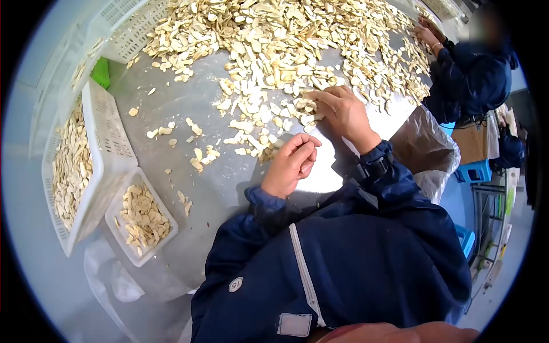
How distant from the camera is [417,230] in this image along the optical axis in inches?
6.35

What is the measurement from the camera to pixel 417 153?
673mm

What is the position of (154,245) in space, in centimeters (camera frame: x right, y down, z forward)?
(-31.4, 21.8, 36.9)

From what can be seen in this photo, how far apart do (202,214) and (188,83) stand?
33.6cm

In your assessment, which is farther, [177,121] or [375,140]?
[177,121]

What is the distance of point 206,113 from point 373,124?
16.53 inches

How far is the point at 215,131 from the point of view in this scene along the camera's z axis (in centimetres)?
39.1

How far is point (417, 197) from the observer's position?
25.0 cm

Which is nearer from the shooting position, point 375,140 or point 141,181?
point 375,140

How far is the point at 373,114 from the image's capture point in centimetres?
38.9

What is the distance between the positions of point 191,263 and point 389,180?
0.52 m

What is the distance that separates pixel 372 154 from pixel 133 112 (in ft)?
2.03

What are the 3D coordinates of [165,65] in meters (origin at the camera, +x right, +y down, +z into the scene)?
(-0.304, -0.291, 0.384)

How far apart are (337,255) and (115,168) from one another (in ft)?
1.53

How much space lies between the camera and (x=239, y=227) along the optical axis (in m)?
0.33

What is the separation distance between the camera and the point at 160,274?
1.271 ft

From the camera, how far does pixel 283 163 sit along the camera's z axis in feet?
1.03

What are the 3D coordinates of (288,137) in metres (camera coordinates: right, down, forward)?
(0.041, -0.063, 0.392)

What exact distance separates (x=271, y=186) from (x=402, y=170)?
270 millimetres

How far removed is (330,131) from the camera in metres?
0.39
